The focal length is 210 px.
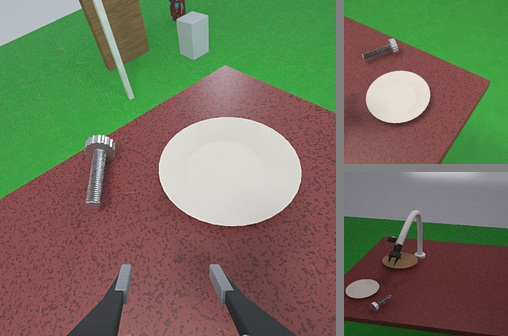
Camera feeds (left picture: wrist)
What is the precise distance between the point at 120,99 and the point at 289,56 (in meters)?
1.362

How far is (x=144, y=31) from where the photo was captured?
204.7 centimetres

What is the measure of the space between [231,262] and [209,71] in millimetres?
1803

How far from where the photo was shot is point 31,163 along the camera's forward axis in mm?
1484

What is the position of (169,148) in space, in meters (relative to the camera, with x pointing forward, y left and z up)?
(0.318, -0.001, 0.029)

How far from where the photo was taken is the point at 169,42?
2.222 m

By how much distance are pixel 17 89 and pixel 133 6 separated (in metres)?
1.532

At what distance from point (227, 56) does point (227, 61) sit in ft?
0.260

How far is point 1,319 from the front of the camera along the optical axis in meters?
0.228

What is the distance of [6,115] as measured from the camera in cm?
195.4

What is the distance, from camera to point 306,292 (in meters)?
0.207

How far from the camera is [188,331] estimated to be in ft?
0.659

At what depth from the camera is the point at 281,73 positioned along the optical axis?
1.594 metres

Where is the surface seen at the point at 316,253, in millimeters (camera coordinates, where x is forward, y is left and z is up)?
(225, -148, -86)

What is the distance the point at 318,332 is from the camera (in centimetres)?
19.0

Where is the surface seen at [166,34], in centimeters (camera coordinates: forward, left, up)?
(234.5, 1.9, 147.5)
